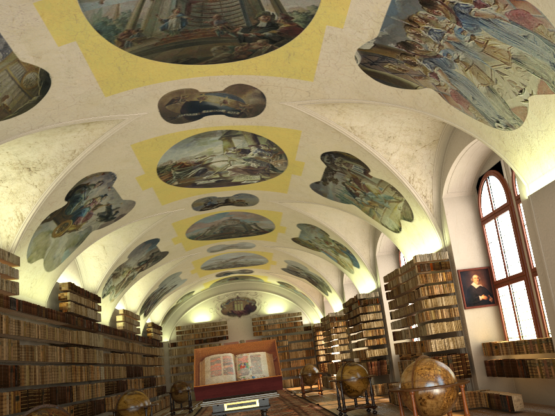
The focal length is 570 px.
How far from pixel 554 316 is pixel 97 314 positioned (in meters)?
15.8

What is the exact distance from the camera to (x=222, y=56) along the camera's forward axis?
1117 cm

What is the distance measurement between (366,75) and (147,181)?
315 inches

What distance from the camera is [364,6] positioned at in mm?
9286

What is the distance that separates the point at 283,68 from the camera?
11608 millimetres

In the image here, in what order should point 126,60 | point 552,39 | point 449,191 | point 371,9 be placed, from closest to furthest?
point 552,39 → point 371,9 → point 126,60 → point 449,191

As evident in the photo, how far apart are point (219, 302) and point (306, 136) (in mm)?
26205

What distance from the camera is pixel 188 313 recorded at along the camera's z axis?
38781 millimetres

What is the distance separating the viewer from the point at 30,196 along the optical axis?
538 inches

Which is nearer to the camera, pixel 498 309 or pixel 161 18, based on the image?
pixel 161 18

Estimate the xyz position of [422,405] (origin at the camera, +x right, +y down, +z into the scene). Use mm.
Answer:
(2190, 2985, 8434)

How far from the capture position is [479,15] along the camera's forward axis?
27.7 feet

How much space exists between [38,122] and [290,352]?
29184mm

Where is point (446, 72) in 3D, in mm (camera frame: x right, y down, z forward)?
(2975, -2375, 9978)

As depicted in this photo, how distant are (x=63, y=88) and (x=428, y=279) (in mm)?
9321

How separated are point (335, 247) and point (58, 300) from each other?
430 inches

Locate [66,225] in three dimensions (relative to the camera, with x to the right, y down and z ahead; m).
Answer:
(-5.78, 0.50, 15.80)

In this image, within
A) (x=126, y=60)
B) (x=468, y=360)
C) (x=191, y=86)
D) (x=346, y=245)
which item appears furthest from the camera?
(x=346, y=245)

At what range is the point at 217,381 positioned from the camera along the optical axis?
799 centimetres

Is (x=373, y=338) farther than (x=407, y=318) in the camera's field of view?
Yes

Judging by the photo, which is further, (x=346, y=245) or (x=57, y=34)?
(x=346, y=245)

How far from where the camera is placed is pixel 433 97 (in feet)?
35.5

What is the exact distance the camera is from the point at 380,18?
9468 mm
